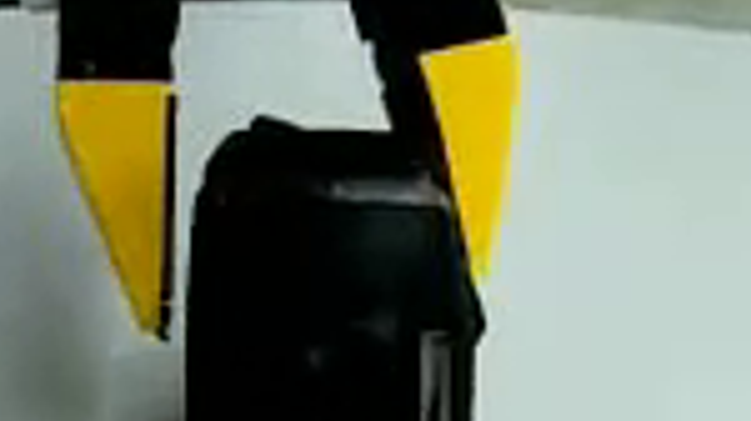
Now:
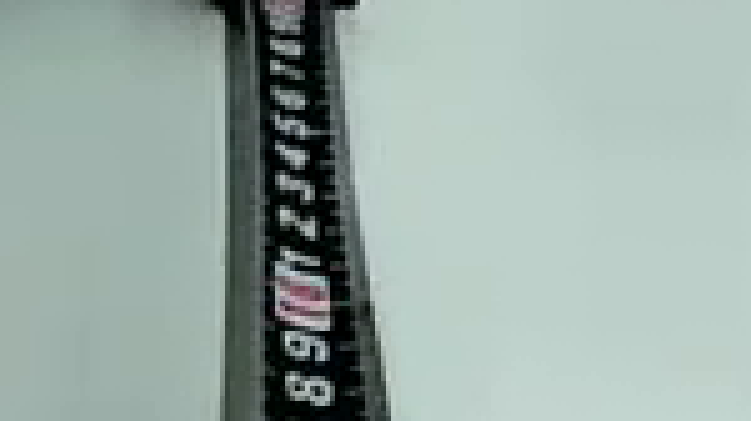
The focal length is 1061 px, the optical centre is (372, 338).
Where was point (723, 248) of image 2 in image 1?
out of view
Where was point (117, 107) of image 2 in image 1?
out of view
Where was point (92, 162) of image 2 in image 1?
out of view
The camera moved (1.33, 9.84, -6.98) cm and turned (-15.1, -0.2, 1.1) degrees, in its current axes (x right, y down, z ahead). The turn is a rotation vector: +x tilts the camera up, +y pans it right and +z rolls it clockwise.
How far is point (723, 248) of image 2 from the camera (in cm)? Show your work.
Match in image 1: out of view, so can't triangulate
Estimated depth ≈ 20.7 cm
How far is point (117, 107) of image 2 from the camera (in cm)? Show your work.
Match in image 1: out of view, so can't triangulate
Estimated depth ≈ 22.9 cm
